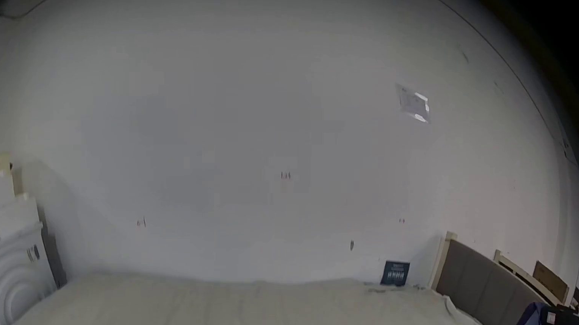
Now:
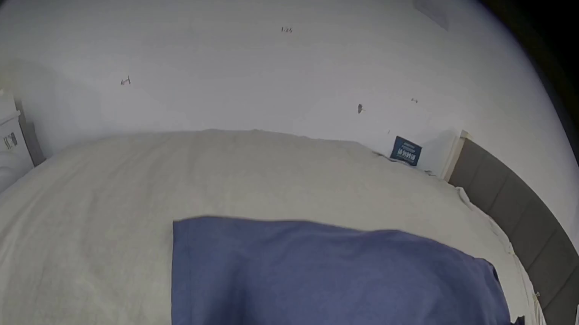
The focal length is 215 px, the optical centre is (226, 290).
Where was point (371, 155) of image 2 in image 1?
[365, 292]
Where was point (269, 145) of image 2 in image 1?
[271, 315]
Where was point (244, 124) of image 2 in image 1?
[248, 273]
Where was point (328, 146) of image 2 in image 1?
[323, 298]
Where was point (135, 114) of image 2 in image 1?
[150, 255]
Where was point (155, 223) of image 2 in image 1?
out of view
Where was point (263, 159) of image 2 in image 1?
out of view
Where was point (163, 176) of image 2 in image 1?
out of view
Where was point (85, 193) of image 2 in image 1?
out of view
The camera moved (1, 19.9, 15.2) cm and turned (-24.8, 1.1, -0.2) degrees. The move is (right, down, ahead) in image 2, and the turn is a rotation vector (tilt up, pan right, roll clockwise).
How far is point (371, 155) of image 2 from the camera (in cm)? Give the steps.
Match in image 1: (365, 292)
Lens distortion: too large to triangulate
Depth by eye ≈ 58.7 cm
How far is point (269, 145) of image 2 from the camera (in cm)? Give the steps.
Match in image 1: (271, 315)
Lens distortion: too large to triangulate
Depth by eye ≈ 51.8 cm
